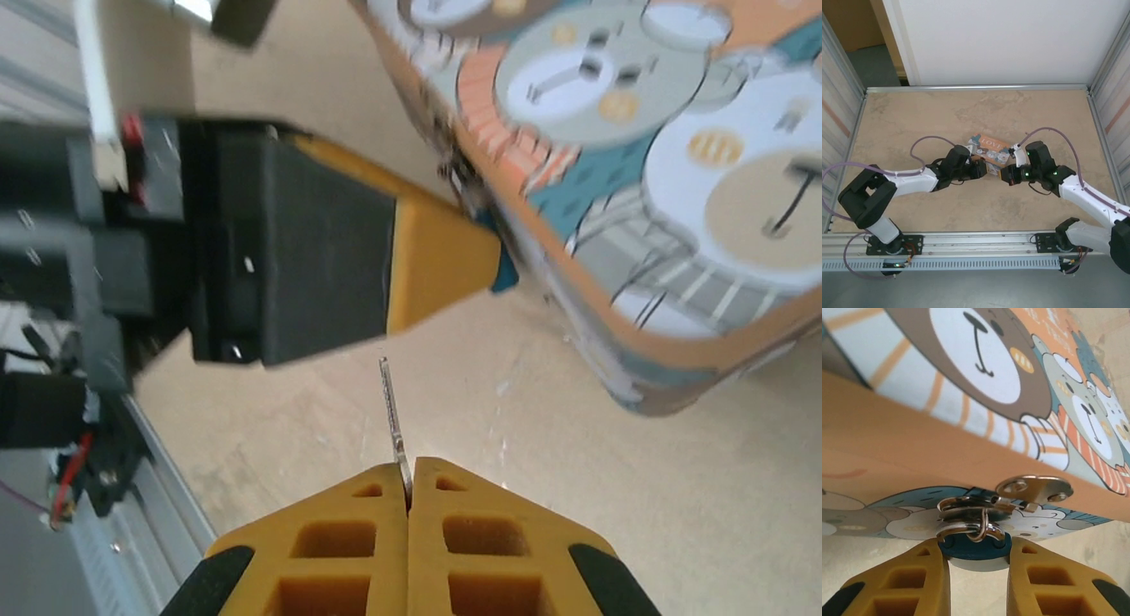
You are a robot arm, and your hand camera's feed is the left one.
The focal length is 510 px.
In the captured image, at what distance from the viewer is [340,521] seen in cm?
7.2

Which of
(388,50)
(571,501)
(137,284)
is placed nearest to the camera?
(137,284)

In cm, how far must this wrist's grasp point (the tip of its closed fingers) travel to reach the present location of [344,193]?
6.9

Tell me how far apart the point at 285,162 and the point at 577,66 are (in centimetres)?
6.9

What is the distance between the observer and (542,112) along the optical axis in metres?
0.107

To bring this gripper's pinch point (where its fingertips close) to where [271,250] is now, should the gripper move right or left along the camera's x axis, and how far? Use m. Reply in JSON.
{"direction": "left", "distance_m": 0.035}

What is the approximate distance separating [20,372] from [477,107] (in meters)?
0.440

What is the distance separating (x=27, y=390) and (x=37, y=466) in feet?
0.538

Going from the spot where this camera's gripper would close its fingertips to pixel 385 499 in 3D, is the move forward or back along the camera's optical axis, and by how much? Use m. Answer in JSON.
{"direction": "back", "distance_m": 0.017}

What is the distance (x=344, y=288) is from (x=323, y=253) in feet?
0.034

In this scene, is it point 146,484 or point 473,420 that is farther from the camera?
point 146,484

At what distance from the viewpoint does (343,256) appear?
12.7 centimetres

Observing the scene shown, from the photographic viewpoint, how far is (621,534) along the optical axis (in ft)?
0.586

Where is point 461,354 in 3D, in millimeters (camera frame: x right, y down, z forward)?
(25, 23, 234)

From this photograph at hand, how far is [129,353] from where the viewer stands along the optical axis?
0.118 meters

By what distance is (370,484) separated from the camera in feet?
0.271

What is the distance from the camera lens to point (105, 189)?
0.109 metres

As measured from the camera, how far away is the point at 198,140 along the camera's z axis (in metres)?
0.117

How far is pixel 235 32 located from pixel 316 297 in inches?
3.02

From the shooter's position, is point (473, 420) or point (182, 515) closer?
point (473, 420)

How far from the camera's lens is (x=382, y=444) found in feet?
0.821

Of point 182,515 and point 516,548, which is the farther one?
point 182,515

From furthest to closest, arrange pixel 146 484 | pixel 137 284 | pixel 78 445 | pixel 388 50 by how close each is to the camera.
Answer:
pixel 78 445 → pixel 146 484 → pixel 388 50 → pixel 137 284

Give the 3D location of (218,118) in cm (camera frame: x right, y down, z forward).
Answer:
(-4.8, -4.7, 12.7)

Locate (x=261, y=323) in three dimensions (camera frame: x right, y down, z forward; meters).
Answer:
(-0.039, 0.005, 0.135)

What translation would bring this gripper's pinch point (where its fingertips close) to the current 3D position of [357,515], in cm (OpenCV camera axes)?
(-0.8, -0.4, -2.1)

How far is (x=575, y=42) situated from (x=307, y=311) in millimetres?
90
